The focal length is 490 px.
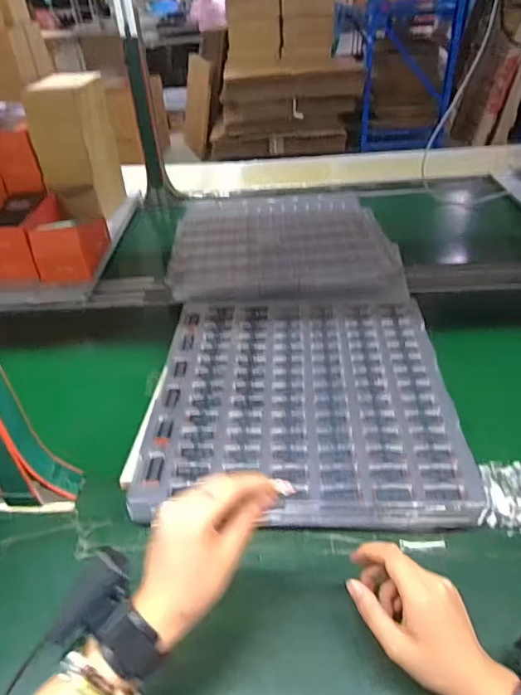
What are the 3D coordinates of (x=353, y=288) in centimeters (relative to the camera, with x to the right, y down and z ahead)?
(16.2, -10.3, 85.8)

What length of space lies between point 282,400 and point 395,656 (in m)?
0.33

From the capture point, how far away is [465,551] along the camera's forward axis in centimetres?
53.0

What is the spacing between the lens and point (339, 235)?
101.0cm

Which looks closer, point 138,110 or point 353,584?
point 353,584

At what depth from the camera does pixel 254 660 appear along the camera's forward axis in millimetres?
468

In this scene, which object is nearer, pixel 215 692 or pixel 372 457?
pixel 215 692

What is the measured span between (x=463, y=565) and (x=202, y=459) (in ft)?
1.01

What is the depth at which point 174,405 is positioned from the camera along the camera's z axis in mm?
663

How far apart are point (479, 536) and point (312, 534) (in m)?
0.18

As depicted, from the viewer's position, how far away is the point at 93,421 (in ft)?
4.31

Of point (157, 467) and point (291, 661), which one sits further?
point (157, 467)

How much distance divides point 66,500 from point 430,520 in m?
0.43

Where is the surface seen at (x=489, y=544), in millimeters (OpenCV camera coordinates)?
(245, 211, 528)

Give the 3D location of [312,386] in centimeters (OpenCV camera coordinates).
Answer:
(7.2, 5.4, 68.1)

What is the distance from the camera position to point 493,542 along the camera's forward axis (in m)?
0.53

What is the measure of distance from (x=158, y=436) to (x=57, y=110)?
0.82 m

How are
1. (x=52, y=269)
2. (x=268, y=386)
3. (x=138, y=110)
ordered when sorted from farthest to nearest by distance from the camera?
(x=138, y=110) → (x=52, y=269) → (x=268, y=386)

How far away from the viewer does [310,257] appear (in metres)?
0.94

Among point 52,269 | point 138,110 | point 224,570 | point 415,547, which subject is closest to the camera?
point 224,570

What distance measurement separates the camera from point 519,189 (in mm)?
1359

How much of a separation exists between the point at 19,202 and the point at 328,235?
64.4cm

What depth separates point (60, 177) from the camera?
1.13 meters
